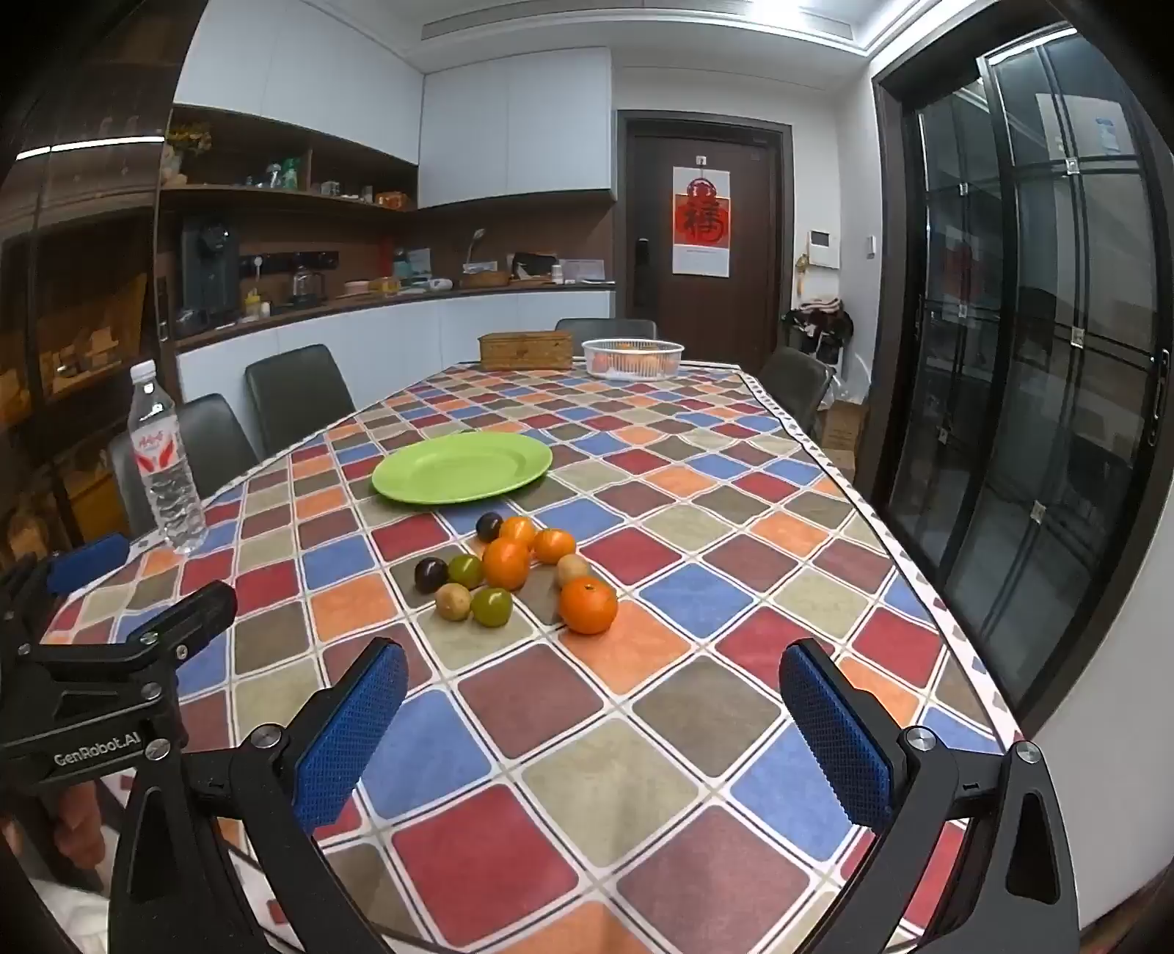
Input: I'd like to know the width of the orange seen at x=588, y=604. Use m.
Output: 0.039 metres
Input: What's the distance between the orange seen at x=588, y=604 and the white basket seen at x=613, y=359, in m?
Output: 0.867 metres
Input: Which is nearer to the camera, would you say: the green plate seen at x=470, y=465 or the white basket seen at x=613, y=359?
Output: the green plate
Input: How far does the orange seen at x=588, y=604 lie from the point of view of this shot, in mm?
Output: 290 millimetres
